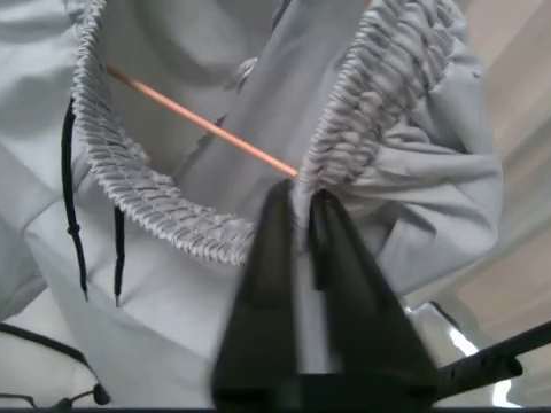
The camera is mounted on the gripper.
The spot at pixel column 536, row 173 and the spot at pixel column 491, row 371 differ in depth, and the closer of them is the spot at pixel column 491, row 371.
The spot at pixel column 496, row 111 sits 0.977 m from the camera.
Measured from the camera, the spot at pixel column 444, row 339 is 1.365 m away.
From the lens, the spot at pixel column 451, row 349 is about 1.344 m away.
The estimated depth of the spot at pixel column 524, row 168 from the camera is 0.975 m.
